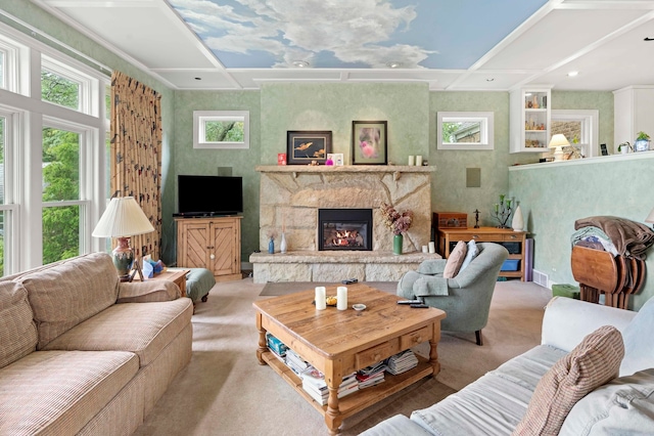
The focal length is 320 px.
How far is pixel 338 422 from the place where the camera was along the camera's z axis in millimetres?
1749

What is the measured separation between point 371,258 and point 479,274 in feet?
6.60

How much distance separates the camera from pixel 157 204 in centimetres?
455

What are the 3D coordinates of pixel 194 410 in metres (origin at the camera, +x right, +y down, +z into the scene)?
(-0.80, 1.16, 1.96)

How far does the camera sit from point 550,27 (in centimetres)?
320

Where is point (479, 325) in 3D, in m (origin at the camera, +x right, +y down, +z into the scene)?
(1.29, 0.91, 2.74)

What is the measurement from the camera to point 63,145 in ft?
10.6

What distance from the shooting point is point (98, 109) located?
140 inches

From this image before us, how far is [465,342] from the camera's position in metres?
2.83

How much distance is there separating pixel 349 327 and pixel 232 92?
4.60m

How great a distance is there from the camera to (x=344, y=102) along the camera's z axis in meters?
4.90

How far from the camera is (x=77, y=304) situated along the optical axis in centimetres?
206

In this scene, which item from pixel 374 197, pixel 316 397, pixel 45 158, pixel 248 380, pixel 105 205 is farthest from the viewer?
pixel 374 197

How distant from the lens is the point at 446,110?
535 cm

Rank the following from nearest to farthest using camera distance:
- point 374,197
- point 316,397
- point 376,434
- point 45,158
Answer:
point 376,434
point 316,397
point 45,158
point 374,197

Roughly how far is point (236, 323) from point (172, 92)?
400cm

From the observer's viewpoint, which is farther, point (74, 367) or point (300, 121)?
point (300, 121)

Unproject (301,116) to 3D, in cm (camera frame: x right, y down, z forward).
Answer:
(-38, -153, 490)

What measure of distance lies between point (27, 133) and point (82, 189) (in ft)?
3.04

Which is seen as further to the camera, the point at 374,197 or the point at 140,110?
the point at 374,197

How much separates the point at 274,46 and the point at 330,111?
4.74ft

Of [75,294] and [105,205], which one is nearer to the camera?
[75,294]

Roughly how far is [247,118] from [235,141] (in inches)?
17.2
